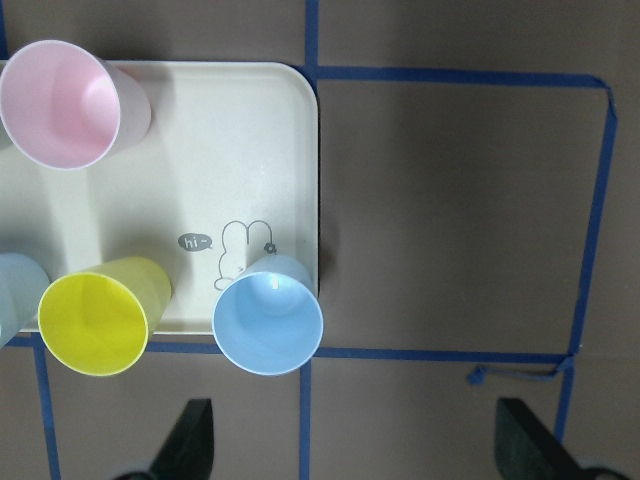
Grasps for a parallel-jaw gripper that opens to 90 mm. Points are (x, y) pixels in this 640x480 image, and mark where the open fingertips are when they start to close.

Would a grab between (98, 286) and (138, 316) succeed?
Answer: No

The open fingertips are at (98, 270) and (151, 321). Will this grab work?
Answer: No

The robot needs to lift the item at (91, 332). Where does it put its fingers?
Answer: [[84, 254], [166, 336]]

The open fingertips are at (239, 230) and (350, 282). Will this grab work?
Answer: No

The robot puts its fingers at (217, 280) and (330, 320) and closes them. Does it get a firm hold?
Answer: Yes

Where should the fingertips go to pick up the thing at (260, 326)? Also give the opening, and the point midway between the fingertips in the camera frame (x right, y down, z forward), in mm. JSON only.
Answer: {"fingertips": [[212, 293], [329, 324]], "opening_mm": 90, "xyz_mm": [-38, 51, 347]}

